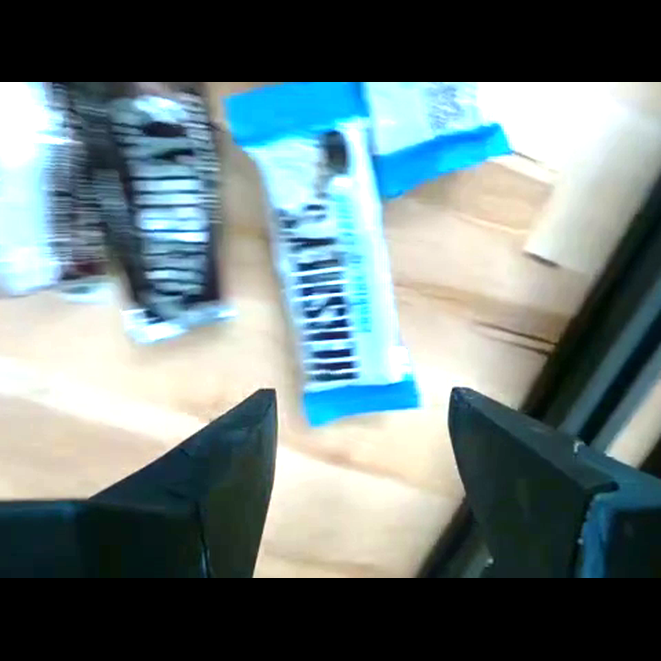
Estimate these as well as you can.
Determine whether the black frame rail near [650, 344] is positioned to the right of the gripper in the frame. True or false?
True.
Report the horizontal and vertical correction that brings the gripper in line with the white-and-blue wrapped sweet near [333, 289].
Left 0.4 inches and up 0.9 inches.
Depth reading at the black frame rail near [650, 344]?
5.1 inches.
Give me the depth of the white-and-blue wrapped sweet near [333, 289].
4.9 inches.
